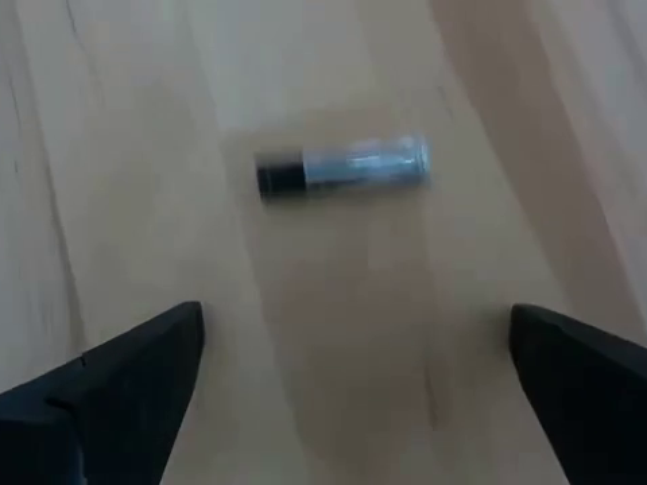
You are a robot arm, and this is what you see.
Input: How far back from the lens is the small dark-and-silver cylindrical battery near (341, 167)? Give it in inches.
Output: 4.5 in
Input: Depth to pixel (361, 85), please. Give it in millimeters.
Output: 119 mm
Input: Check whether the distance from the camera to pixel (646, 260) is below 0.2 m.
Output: yes
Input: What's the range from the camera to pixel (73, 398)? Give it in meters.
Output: 0.060 m
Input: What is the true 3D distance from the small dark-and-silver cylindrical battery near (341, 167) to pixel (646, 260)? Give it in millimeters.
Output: 82 mm
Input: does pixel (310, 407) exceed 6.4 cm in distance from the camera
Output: yes
